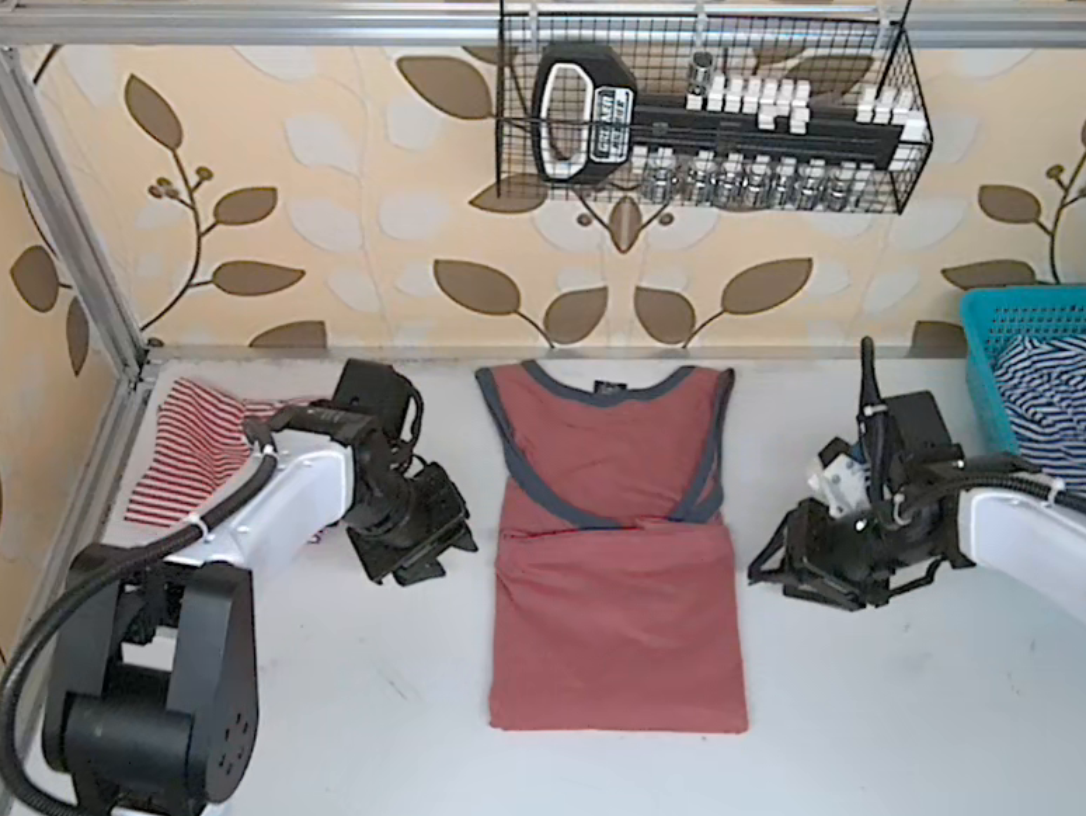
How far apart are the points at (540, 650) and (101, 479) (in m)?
0.568
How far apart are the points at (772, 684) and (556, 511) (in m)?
0.277
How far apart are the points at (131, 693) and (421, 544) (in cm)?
35.3
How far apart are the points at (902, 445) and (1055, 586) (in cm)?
19.7
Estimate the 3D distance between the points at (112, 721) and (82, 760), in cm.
3.0
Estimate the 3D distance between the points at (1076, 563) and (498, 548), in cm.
58.2
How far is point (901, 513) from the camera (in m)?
0.739
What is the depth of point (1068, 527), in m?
0.623
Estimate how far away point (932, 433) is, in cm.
80.0
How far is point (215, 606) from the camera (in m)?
0.519
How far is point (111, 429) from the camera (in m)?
1.227
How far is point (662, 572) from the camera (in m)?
1.022
